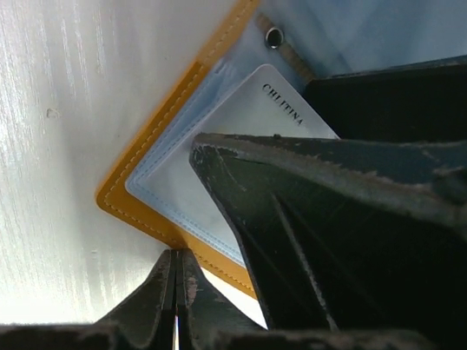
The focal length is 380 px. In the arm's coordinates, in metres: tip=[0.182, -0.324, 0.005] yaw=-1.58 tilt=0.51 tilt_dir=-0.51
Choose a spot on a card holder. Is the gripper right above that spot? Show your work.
Card holder: at (317, 38)
Spot straight below the gripper: (176, 256)
Gap right in the picture: about 0.049 m
Gap up in the picture: about 0.078 m
Picture right, in the arm's axes = (cos(yaw), sin(yaw)) = (cos(-1.58), sin(-1.58)) = (-0.009, -1.000)
Picture up, in the arm's axes = (-sin(yaw), cos(yaw)) = (1.000, -0.009)
Move = gap right * picture right + gap up * picture up = 0.049 * (-0.009, -1.000) + 0.078 * (1.000, -0.009) = (0.078, -0.050) m
New position = tip + move = (0.182, -0.324) + (0.078, -0.050) = (0.260, -0.374) m
Distance to move = sqrt(0.078^2 + (-0.050)^2) = 0.093 m
Lined up (within 0.02 m)? 0.093 >= 0.02, so no
